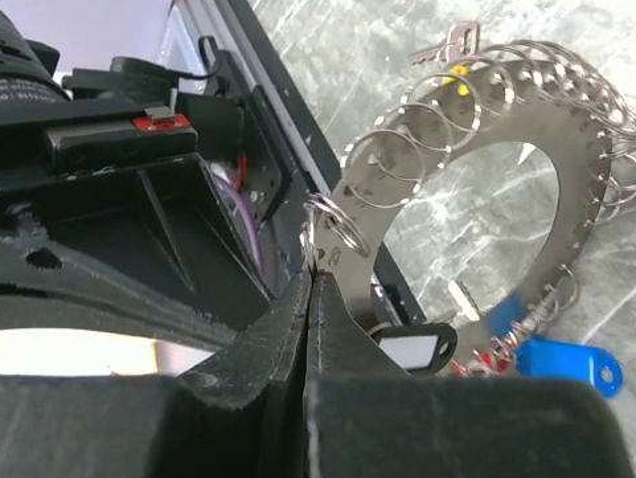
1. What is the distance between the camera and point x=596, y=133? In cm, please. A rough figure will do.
~18 centimeters
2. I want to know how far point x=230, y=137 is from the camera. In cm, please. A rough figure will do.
~47 centimeters
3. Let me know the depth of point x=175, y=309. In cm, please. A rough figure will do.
~16 centimeters
